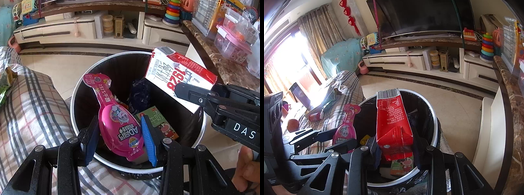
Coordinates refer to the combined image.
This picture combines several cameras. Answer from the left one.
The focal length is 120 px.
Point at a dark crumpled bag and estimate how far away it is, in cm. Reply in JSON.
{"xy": [139, 90], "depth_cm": 24.9}
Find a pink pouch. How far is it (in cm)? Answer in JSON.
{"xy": [118, 121], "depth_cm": 10.8}
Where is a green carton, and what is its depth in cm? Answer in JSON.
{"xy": [156, 121], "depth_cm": 21.8}
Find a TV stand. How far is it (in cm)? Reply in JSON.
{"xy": [79, 28], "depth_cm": 90.9}
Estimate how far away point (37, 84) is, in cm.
22.1
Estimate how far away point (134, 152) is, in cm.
10.1
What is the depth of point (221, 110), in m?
0.061
